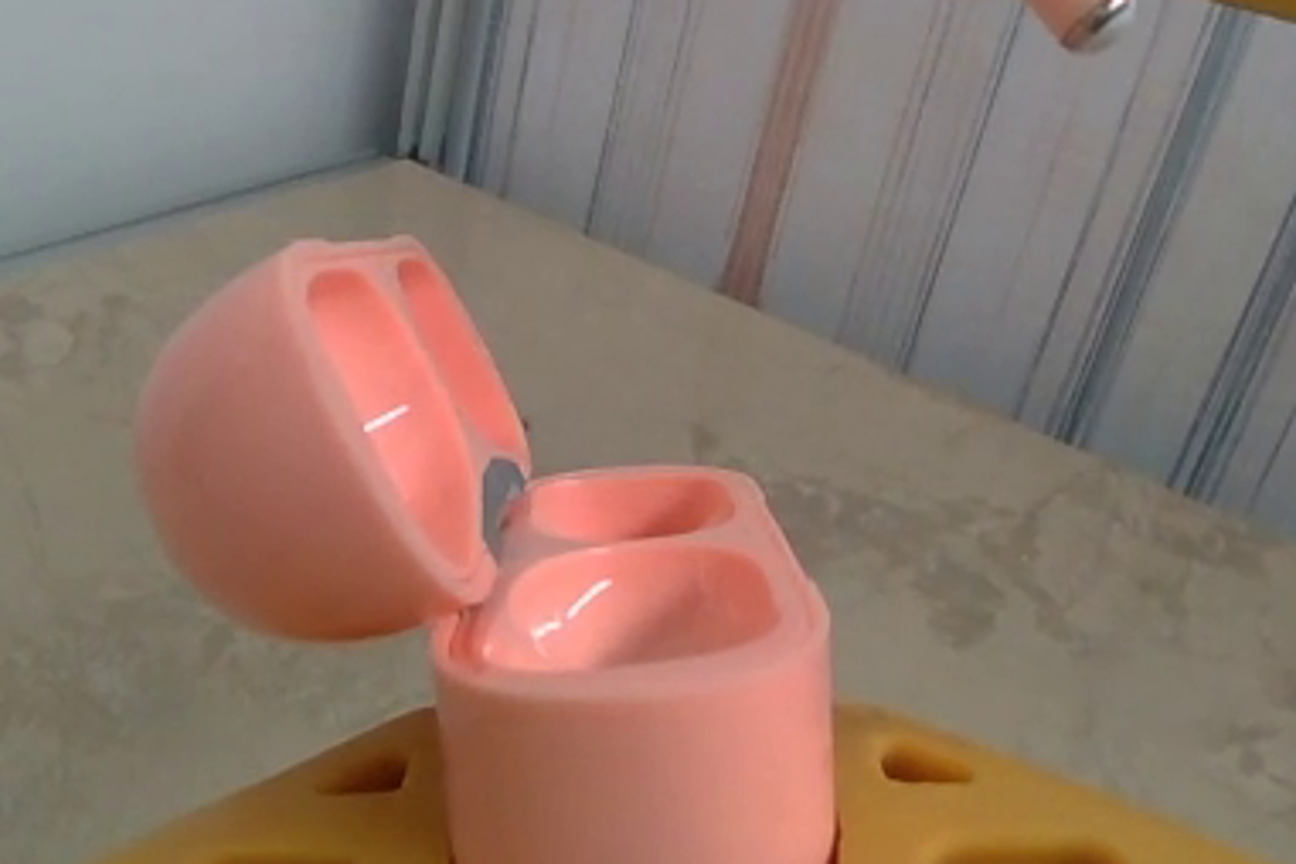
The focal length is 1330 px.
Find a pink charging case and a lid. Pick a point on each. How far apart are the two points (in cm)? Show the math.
Pink charging case: at (627, 620), depth ≈ 7.1 cm
Lid: at (331, 440), depth ≈ 6.2 cm
Gap in the image plane ≈ 1.7 cm
Depth gap = 7.1 − 6.2 = 0.9 cm
Total distance = √(gap in the image plane² + depth gap²) = √(1.7² + 0.9²) = 1.9 cm
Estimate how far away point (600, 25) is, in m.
0.878
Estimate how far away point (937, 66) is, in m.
0.774
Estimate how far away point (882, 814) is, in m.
0.072
